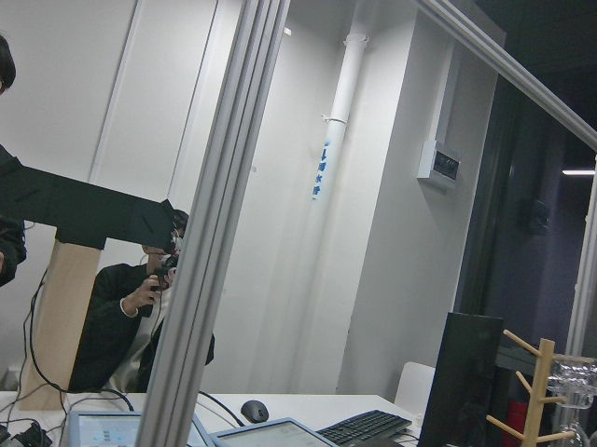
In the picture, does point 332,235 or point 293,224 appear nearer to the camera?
point 332,235

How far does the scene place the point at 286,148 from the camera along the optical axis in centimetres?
302.0

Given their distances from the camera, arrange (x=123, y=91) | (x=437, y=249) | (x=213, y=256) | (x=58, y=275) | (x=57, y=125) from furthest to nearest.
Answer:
(x=437, y=249)
(x=123, y=91)
(x=57, y=125)
(x=58, y=275)
(x=213, y=256)

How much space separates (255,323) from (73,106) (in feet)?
5.69

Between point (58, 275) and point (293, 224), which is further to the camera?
point (293, 224)

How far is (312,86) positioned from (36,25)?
168.3 centimetres

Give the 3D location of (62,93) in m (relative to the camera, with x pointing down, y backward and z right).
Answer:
(-0.695, -2.265, -1.240)

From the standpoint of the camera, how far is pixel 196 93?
2648mm

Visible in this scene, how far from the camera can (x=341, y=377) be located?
2530 mm

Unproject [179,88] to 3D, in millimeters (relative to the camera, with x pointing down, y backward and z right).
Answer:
(-831, -2607, -717)

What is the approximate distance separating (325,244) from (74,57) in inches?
69.99

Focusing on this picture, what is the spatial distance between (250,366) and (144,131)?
169.0 cm

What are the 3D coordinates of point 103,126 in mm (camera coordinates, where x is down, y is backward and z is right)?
(-549, -2378, -1073)

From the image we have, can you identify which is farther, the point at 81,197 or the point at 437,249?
the point at 437,249

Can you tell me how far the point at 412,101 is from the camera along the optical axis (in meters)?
2.71

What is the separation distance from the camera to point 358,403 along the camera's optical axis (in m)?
1.64

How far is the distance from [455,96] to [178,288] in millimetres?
2862

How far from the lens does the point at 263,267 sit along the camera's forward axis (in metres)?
3.00

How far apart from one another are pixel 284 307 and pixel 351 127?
4.230ft

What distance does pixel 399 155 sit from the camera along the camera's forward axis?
2679 millimetres

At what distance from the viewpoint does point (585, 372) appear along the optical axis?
856 mm

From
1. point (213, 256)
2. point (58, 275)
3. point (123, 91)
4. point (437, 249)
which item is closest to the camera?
point (213, 256)

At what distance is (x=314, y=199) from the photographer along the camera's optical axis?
2809 millimetres
